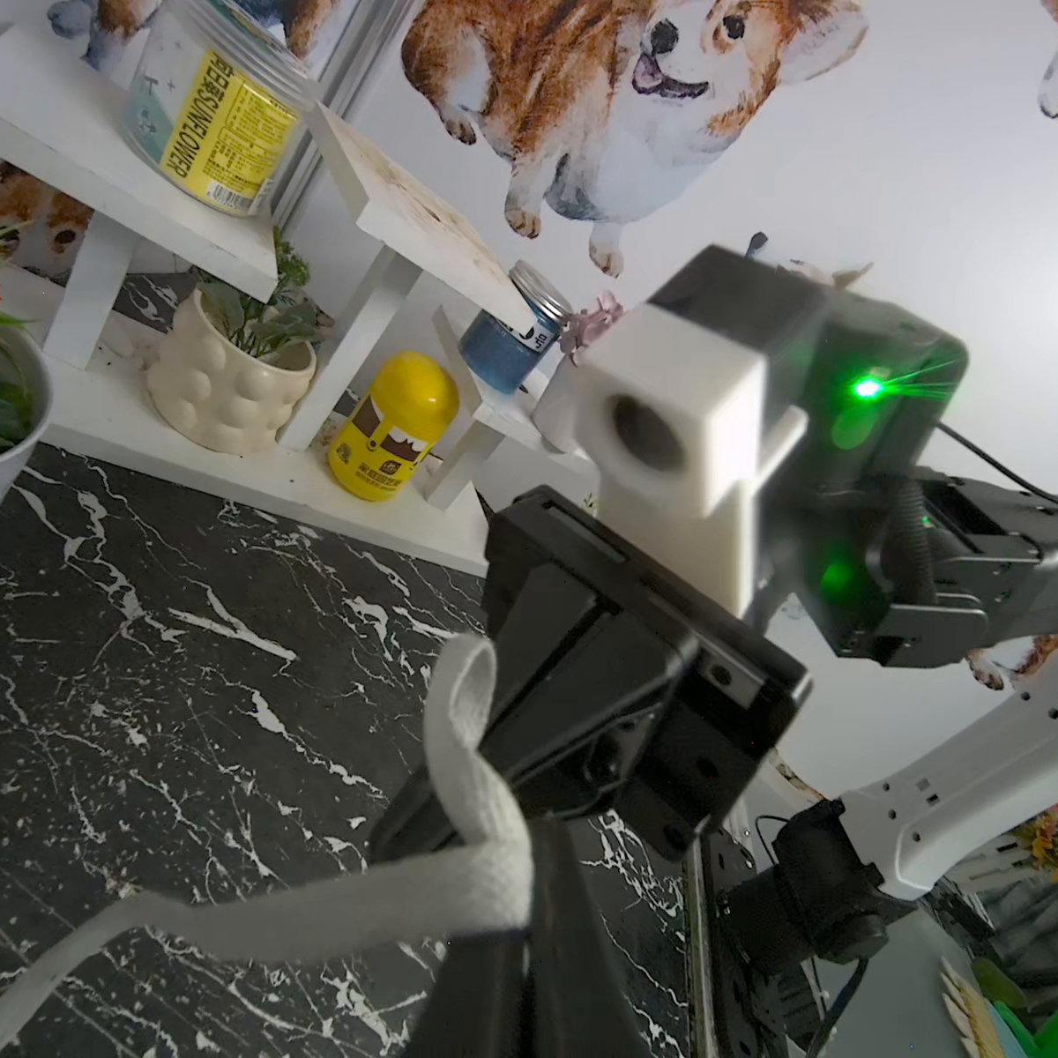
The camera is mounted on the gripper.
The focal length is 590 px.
Measure longest side of the yellow container at pixel (405, 413).
Answer: Approximately 0.130 m.
Need the closer of the tongue at pixel (646, 78) and the white pot at pixel (223, 398) to the camera.
Answer: The white pot, I think.
Not the pixel distance, the real one: how far is the yellow container at pixel (405, 413) from the tongue at pixel (646, 78)?
Answer: About 0.407 m apart.
